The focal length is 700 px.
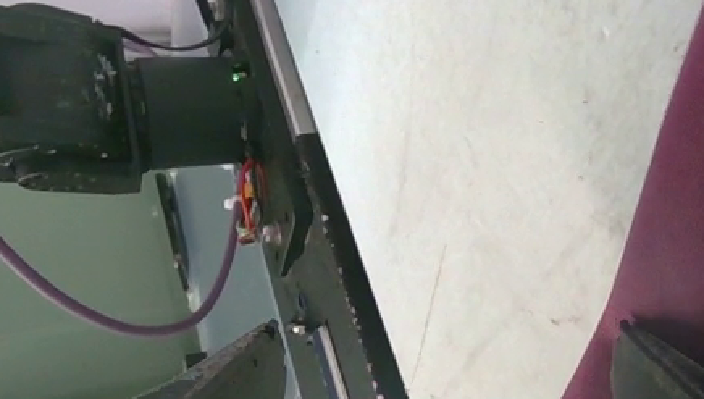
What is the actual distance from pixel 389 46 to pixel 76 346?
156.4 cm

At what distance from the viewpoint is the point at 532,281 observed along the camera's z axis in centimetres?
18.2

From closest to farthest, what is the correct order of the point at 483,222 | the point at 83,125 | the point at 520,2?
the point at 520,2, the point at 483,222, the point at 83,125

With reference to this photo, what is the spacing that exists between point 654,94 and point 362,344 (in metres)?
0.207

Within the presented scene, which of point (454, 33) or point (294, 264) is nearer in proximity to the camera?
point (454, 33)

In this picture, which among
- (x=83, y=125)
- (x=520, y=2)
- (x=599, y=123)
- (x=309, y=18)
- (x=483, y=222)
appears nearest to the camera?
(x=599, y=123)

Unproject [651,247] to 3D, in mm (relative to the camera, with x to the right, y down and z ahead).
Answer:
(56, 9, 123)

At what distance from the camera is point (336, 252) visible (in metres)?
0.336

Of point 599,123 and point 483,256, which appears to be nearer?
point 599,123

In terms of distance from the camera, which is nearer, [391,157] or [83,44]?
[391,157]

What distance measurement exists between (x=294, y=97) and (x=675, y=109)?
0.942ft

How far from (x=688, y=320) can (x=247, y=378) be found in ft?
0.258

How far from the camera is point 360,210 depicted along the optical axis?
30.0 centimetres

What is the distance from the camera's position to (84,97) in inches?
14.53

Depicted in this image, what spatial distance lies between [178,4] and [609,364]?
0.645m

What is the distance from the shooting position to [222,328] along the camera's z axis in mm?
668

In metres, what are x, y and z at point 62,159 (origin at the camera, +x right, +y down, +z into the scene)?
(-0.141, -0.019, 0.369)

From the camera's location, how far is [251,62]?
409 millimetres

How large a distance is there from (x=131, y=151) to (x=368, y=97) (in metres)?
0.163

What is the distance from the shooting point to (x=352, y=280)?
32.5 cm

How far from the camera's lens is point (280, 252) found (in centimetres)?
39.7

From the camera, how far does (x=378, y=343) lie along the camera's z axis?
0.999 feet

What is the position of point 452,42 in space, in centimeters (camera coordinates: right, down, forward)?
(3.1, -4.6, 21.0)
